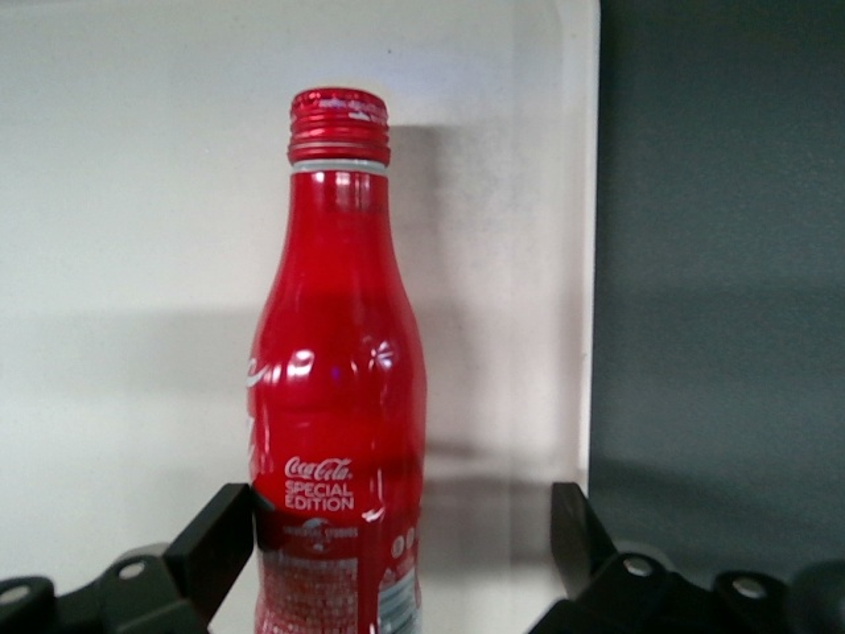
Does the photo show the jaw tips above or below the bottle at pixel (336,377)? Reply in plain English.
The jaw tips appear below the bottle at pixel (336,377) in the photo.
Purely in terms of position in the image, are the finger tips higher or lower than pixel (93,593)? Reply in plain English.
The finger tips are higher in the image.
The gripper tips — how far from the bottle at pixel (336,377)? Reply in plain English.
Something like 2.0 inches.
